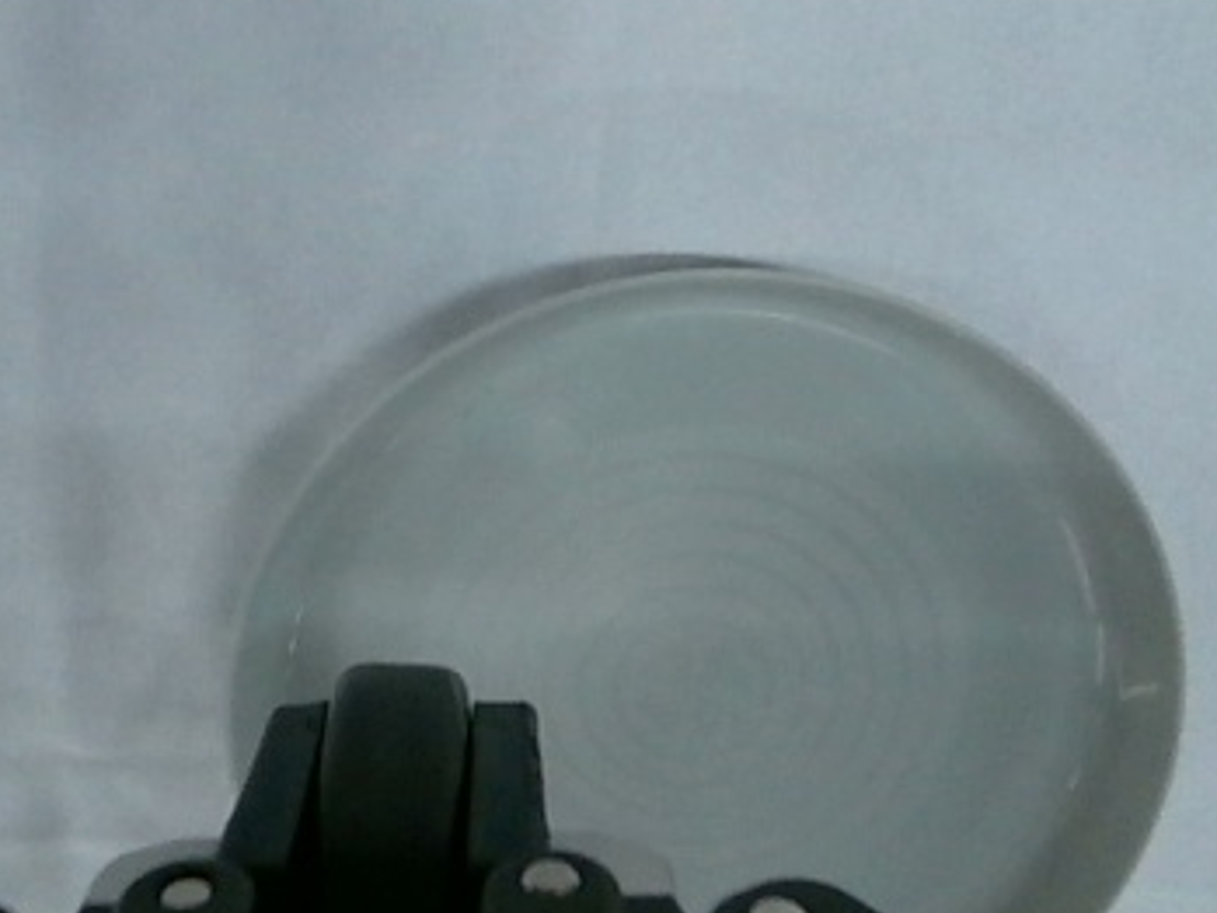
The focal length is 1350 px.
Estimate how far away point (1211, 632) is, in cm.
27.1
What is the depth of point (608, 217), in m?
0.253
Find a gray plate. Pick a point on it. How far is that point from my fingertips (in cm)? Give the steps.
Where the fingertips would meet: at (401, 778), depth: about 16.4 cm
Gray plate: at (761, 597), depth: about 26.8 cm
Forward = object depth - fingertip depth = 26.8 - 16.4 = 10.4 cm
Right of the fingertips: about 6.5 cm
Down from the fingertips: about 0.2 cm
Distance = sqrt(forward^2 + right^2 + down^2) = sqrt(10.4^2 + 6.5^2 + 0.2^2) = 12.3 cm
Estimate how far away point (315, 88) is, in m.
0.248
